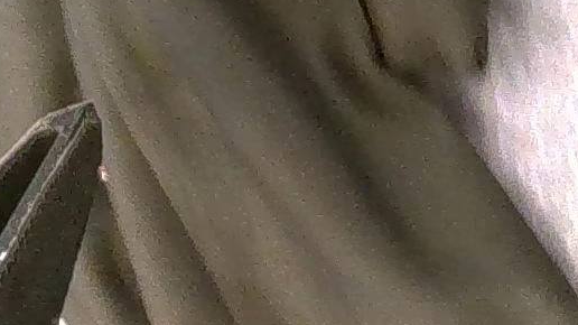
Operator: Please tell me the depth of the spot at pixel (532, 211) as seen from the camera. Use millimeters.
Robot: About 140mm.
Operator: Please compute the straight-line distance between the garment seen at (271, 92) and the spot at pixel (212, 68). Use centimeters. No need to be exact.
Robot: I'd say 1cm.
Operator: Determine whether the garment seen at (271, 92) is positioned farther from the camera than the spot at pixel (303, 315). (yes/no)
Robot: No.
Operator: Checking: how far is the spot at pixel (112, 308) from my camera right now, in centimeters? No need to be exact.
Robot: That's 19cm.
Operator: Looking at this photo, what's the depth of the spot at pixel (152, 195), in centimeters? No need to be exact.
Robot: It's 15cm away.
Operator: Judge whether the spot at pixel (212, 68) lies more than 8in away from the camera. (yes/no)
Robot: No.
